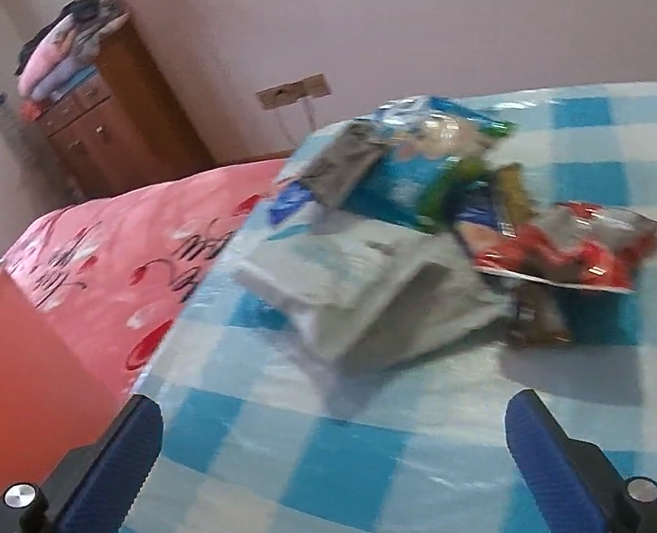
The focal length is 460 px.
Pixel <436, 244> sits 0.261 m from the camera.
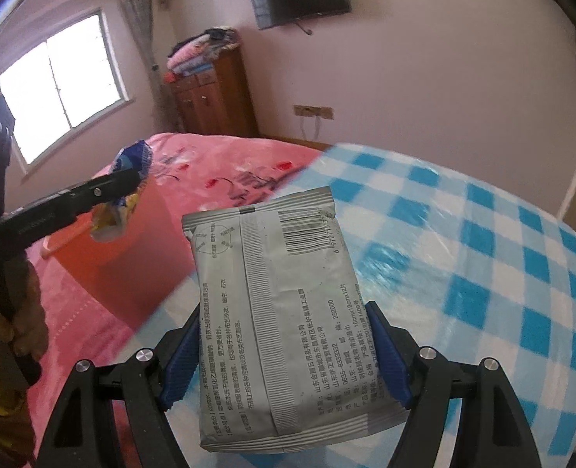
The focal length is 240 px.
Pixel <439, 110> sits 1.000 m from the camera.
